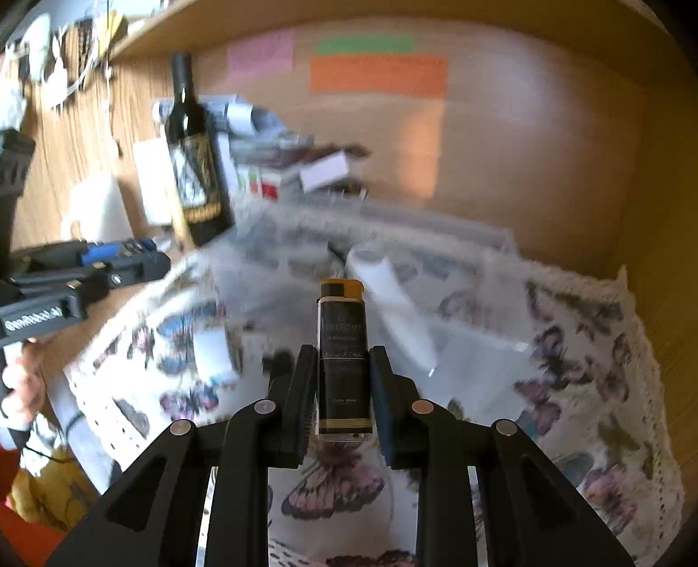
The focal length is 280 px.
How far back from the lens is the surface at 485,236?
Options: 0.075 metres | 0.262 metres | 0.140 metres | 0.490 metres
0.262 metres
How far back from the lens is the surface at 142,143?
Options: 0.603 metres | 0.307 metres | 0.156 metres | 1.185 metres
0.307 metres
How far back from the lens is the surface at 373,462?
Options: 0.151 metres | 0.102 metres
0.151 metres
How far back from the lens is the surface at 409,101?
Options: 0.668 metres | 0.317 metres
0.317 metres
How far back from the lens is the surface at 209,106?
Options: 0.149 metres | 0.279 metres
0.279 metres
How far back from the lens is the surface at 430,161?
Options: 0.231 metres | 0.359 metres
0.359 metres
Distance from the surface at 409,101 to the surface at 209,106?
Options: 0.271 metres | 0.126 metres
0.271 metres
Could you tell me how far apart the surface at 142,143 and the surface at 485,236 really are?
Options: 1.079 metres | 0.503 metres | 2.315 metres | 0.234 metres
0.503 metres
